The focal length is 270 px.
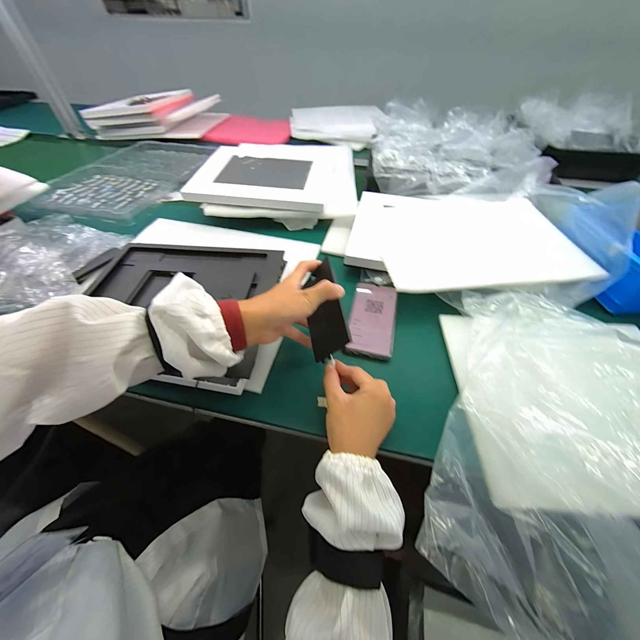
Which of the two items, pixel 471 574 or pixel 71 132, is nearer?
pixel 471 574

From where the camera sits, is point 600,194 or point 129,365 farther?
point 600,194

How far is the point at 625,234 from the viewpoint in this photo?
1.346 feet

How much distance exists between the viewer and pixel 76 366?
201mm

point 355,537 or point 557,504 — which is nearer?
point 355,537

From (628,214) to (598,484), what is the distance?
1.263 feet

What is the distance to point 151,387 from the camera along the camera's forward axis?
0.35m

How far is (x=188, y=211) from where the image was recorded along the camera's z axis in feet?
2.10

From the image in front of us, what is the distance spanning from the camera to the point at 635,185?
0.38 metres

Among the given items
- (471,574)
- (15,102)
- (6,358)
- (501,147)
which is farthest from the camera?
(15,102)

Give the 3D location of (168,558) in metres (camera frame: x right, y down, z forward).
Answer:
(-0.214, 0.336, 0.382)

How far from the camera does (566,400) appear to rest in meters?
0.31

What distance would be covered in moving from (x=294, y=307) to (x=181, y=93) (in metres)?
1.25

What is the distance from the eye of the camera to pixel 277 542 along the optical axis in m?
0.84

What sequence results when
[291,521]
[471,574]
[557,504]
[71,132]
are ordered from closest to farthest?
[471,574]
[557,504]
[291,521]
[71,132]

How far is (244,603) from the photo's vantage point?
0.44 metres

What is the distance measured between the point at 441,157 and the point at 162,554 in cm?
90.5

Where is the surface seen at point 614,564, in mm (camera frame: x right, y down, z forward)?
(258, 213, 237)

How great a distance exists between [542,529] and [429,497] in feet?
0.38

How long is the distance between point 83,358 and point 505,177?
30.83 inches

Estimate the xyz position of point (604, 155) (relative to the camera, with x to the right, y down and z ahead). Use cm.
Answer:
(78.3, -45.4, 74.7)

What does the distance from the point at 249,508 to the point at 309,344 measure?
373mm

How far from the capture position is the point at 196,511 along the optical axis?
437mm
